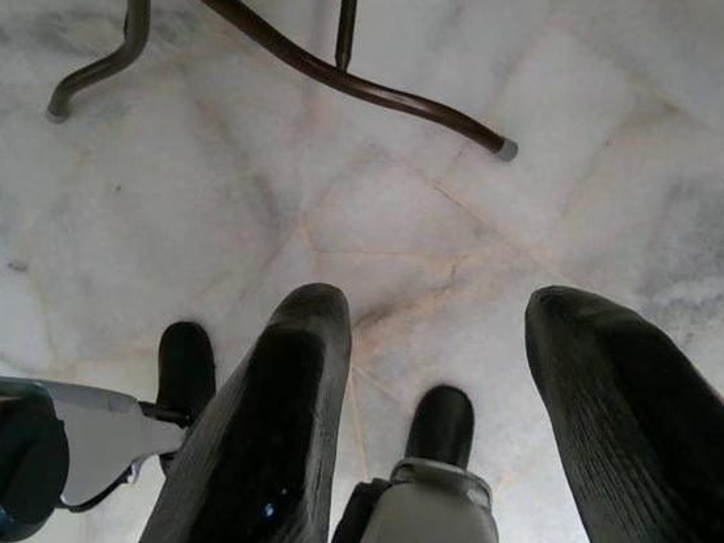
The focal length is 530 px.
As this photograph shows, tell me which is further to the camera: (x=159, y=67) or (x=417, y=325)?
(x=159, y=67)

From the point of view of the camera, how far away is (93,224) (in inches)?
28.96

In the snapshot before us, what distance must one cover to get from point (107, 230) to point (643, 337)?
0.77 metres

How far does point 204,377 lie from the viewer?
657 mm

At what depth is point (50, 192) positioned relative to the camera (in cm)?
75.1

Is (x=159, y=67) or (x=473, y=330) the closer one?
(x=473, y=330)

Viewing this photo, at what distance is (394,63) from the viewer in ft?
2.33

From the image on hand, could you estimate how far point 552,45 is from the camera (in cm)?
69.1

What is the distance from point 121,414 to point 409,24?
0.59 metres

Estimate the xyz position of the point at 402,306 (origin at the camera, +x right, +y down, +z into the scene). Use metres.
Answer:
(0.050, 0.045, 0.660)

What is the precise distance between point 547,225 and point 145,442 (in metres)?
0.51

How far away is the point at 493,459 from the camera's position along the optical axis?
0.62m

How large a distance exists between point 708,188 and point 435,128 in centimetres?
34.0

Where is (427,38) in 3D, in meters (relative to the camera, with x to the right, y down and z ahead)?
(0.088, -0.312, 0.710)

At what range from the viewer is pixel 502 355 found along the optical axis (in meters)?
0.64

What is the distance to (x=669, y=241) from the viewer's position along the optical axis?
634 mm

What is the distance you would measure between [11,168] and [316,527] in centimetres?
88.0

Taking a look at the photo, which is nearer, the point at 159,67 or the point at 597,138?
the point at 597,138

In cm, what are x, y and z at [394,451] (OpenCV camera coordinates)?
(3.9, 21.5, 63.5)

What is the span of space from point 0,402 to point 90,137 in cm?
52.6

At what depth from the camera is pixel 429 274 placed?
2.173 ft
